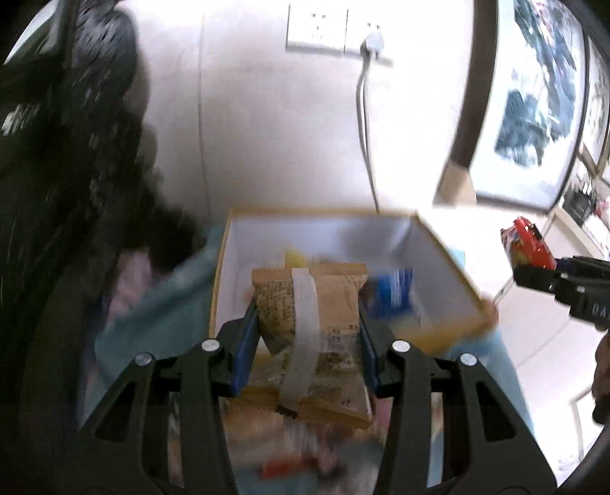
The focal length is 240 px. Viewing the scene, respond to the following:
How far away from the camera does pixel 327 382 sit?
0.263 feet

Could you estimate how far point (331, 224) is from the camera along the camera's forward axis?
0.378 metres

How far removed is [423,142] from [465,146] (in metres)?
0.090

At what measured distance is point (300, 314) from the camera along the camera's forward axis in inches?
3.72

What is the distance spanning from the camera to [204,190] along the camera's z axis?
1.275 ft

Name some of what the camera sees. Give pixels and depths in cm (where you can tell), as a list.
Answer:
- white band [311,327]
- open yellow box [450,331]: 21.0 cm

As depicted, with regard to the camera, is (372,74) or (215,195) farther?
(215,195)

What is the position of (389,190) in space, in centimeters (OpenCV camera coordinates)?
(17.0, -10.5, 43.9)

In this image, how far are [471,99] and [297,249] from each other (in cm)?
45.1

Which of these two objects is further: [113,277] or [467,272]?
[467,272]

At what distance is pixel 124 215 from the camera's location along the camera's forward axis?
301mm

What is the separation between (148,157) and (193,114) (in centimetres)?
11.6

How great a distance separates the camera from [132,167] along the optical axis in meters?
0.260

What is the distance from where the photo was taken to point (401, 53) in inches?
10.47

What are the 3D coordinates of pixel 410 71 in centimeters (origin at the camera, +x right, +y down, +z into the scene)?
(17.8, -28.9, 28.7)

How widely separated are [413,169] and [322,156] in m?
0.187

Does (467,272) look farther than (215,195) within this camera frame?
Yes

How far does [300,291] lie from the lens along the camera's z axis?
10.3cm
